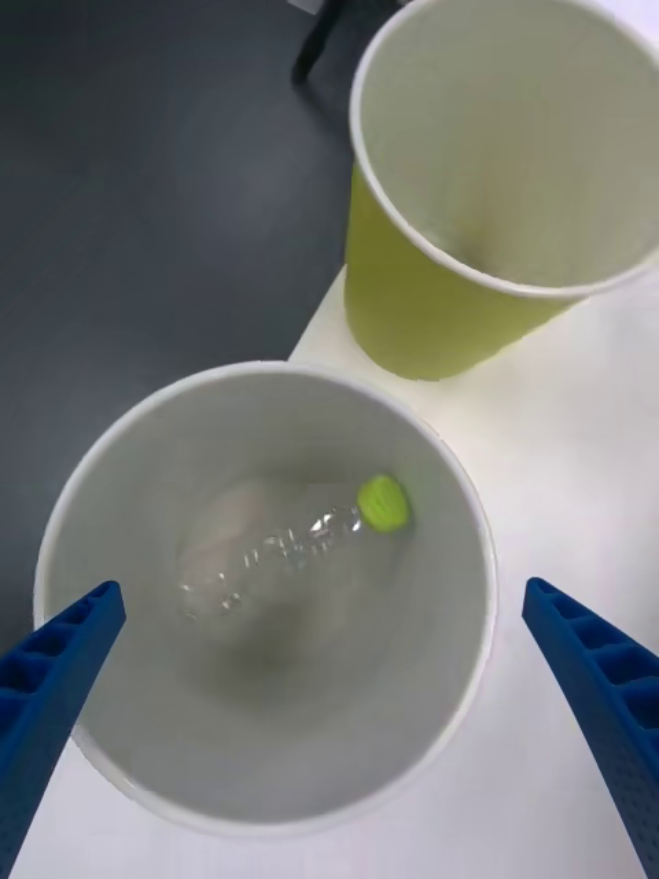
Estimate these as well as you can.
- After releasing the yellow-green cap at pixel (x=383, y=501), which way in the camera image should the wrist move to get to the bottle at pixel (x=246, y=584), right or left?
- Left
- From the camera's view, would pushing the bottle at pixel (x=246, y=584) on its left side make it slide toward the yellow-green cap at pixel (x=383, y=501)?
- Yes
